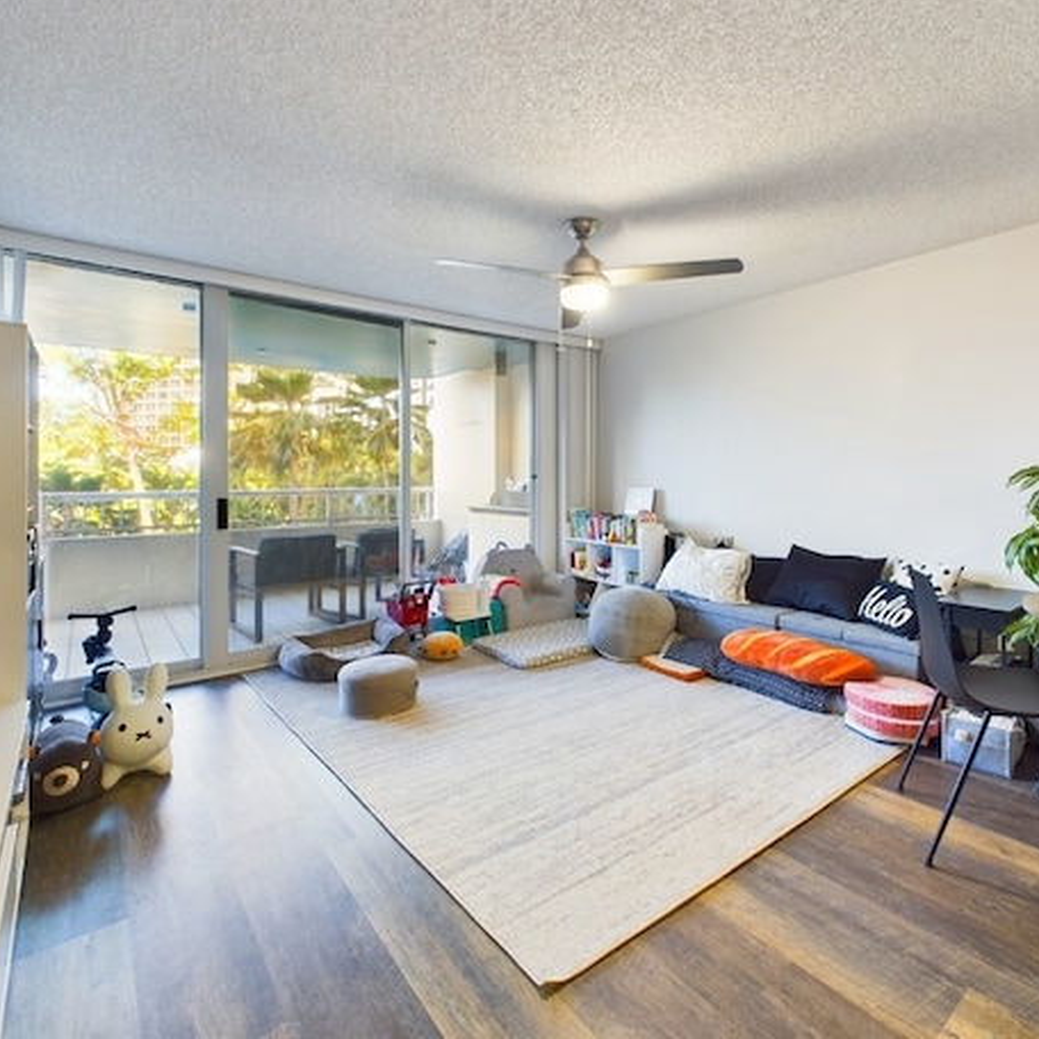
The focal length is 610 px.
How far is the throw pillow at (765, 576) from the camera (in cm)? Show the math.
Opposite edges: (768, 556), (759, 603)
Real span ≈ 32.9 cm
Span in pixels = sqrt((768 - 759)^2 + (603 - 556)^2) = 48 px
Distance = focal length * real span / span in pixels = 610 * 32.9 / 48 = 418.1 cm
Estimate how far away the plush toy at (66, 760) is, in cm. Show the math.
Opposite edges: (59, 715), (59, 812)
Real span ≈ 36.6 cm
Span in pixels = 812 - 715 = 97 px
Distance = focal length * real span / span in pixels = 610 * 36.6 / 97 = 230.2 cm
